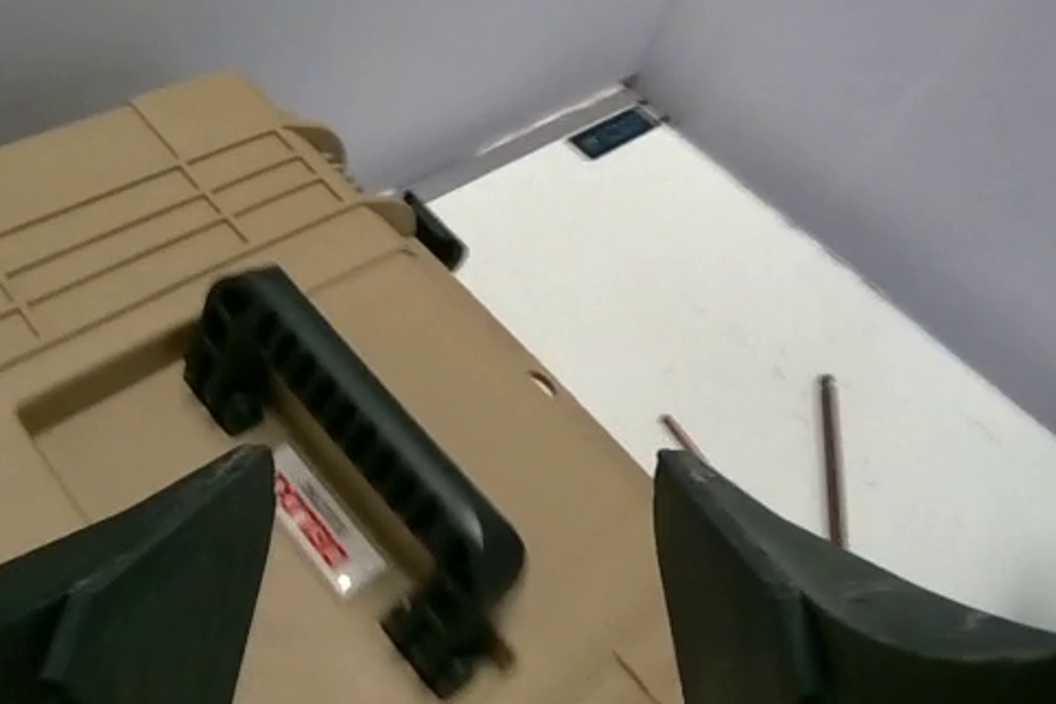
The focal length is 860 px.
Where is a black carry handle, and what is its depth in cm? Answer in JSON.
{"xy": [261, 331], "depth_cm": 27.6}
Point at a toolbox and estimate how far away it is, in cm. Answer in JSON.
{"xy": [57, 318], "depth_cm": 30.2}
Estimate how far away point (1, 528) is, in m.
0.257
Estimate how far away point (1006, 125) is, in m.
0.689
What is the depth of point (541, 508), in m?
0.301
